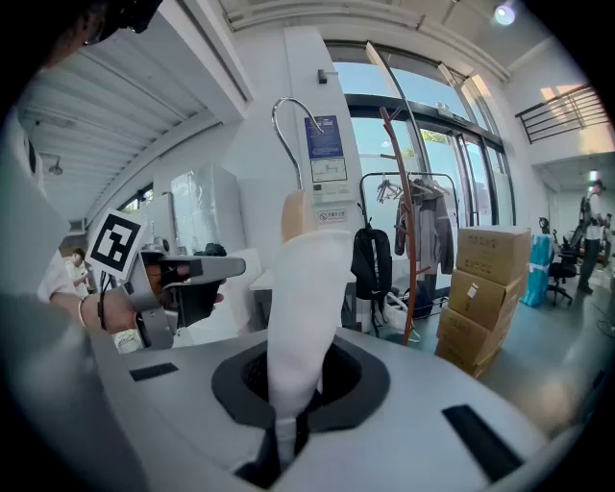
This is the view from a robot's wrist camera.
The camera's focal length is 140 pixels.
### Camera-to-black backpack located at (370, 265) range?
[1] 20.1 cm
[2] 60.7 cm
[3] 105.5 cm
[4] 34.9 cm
3

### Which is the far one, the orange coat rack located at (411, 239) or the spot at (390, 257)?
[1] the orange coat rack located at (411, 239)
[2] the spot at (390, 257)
2

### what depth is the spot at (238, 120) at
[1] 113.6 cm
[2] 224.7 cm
1

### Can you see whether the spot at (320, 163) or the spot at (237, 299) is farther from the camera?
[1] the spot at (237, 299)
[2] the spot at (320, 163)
2

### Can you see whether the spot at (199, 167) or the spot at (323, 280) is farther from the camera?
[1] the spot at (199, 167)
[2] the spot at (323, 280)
1

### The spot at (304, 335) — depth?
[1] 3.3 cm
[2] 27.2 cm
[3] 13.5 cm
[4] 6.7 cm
4

